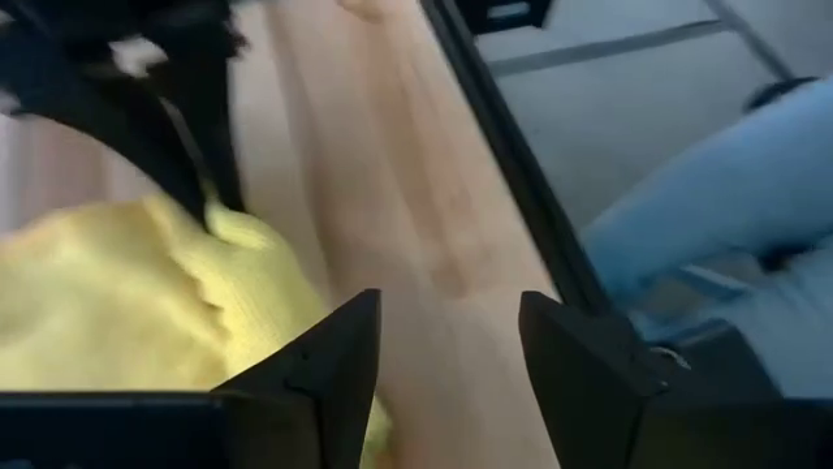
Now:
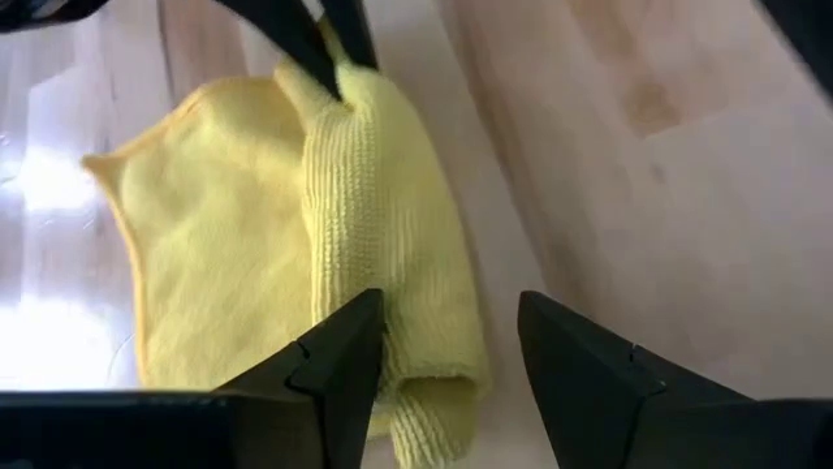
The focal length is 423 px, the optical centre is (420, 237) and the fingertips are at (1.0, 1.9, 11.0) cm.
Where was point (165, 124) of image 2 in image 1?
[8, 246]
